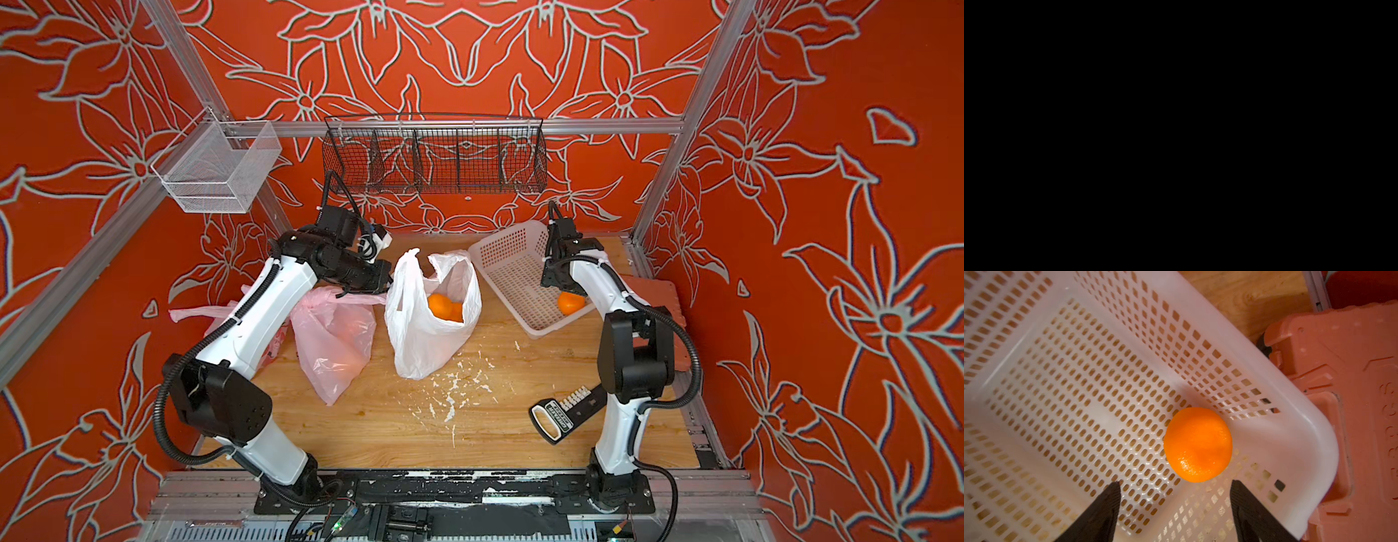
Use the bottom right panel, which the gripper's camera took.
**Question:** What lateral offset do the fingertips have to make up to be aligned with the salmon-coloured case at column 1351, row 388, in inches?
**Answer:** right by 7.4in

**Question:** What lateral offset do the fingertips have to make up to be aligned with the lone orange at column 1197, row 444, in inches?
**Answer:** right by 0.8in

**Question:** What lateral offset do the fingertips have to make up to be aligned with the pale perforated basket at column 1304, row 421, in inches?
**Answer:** right by 3.7in

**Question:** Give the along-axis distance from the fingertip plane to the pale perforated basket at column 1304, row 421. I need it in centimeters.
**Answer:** 3.2cm

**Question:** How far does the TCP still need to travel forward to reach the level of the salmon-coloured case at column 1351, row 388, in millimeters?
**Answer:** 92mm

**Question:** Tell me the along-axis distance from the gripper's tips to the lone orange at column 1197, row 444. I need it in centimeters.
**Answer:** 6.1cm

